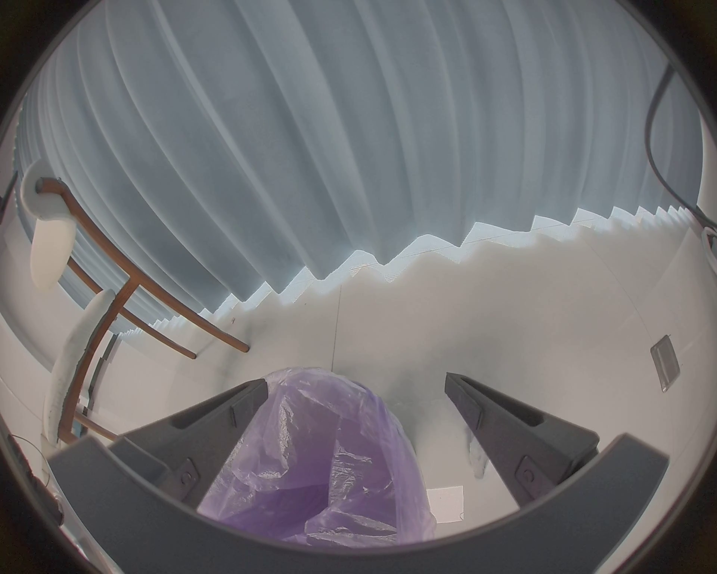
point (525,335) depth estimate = 302 mm
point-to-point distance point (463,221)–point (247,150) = 544 mm
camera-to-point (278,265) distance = 603 mm
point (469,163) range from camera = 354 mm
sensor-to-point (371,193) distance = 420 mm
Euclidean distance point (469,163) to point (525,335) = 384 mm
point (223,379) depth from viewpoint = 508 mm
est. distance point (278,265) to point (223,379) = 411 mm
